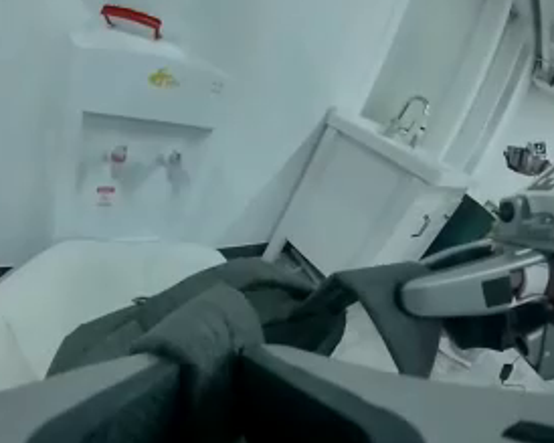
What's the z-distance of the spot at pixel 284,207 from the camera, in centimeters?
142.9 centimeters

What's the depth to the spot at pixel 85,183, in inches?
18.0 inches

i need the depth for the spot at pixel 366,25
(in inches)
42.4 inches

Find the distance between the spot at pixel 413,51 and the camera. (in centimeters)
164.2 centimeters

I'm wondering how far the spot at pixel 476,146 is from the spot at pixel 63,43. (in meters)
3.935 meters

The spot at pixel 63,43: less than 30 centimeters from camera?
no

